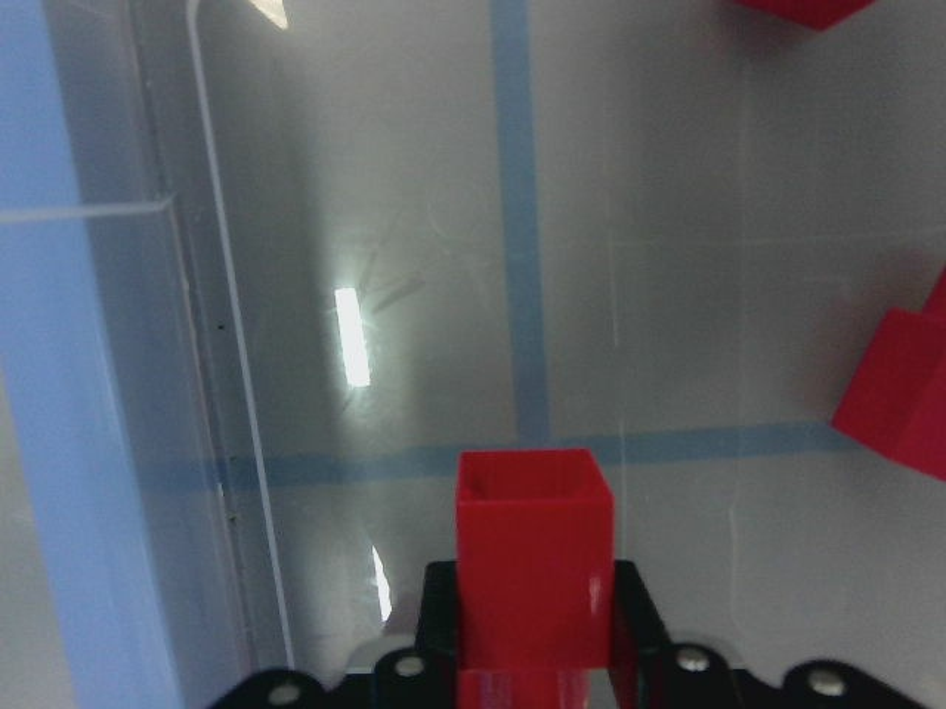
Laterally, the red block @ 892,409 lies away from the gripper tips by 3.6 inches right.
For the jaws to point directly at the red block @ 892,409, the camera frame direction is up.
Seen from the camera, the red block @ 892,409 lies at a depth of 6.7 inches.
